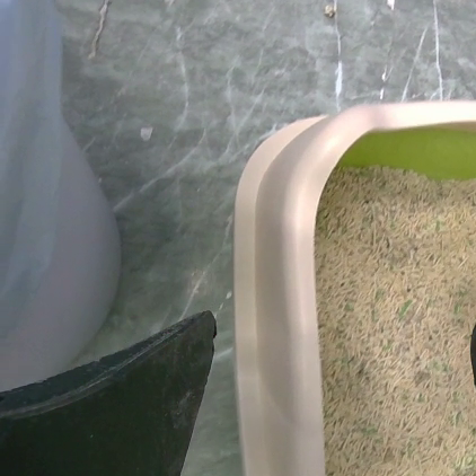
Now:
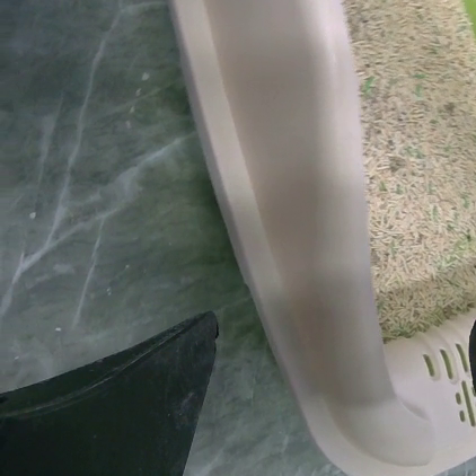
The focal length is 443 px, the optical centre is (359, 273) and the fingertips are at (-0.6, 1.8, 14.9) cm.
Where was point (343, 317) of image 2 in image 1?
out of view
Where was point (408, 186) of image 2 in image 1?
[431, 396]
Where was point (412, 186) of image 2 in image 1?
[435, 395]
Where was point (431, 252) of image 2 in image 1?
[450, 453]
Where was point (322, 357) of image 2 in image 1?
out of view
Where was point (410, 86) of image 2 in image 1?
[448, 305]
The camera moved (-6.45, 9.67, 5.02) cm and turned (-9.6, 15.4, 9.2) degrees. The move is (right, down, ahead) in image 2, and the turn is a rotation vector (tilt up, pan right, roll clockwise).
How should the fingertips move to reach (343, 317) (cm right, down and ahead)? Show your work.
Same point in image 1: out of view, so can't triangulate
Depth by eye ≈ 18.1 cm
Right of the camera = (x − centre x) × depth ÷ focal length = (343 − 359) × 18.1 ÷ 443 = -0.7 cm
Down from the camera = (y − centre y) × depth ÷ focal length = (317 − 273) × 18.1 ÷ 443 = 1.8 cm
Offset = (right, down, depth) − fingertips = (-0.7, 1.8, 18.1) − (-0.6, 1.8, 14.9) = (-0.1, 0.0, 3.2) cm
Would closing now pinch that exact spot? no
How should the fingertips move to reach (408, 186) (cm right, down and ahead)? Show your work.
Same point in image 1: (431, 396)
Lens distortion: small
Corrected for the turn = (431, 396) rotated by (9.6, -15.4, -9.2) degrees = (323, 315)
Disparity in y = 315 − 186 = 129 px
Pixels from centre = 315 − 273 = 42 px
Depth = (focal length × move down − pixels from centre × move ahead) ÷ disparity = (443 × 9.67 − 42 × 5.02) ÷ 129 = (4283.81 − 210.84) ÷ 129 = 4072.97 ÷ 129 = 31.6 cm
Right of the camera = (x − centre x) × depth ÷ focal length = (408 − 359) × 31.6 ÷ 443 = 3.5 cm
Down from the camera = (y − centre y) × depth ÷ focal length = (186 − 273) × 31.6 ÷ 443 = -6.2 cm
Offset = (right, down, depth) − fingertips = (3.5, -6.2, 31.6) − (-0.6, 1.8, 14.9) = (4.1, -8.0, 16.7) cm
Would closing now pinch that exact spot? no
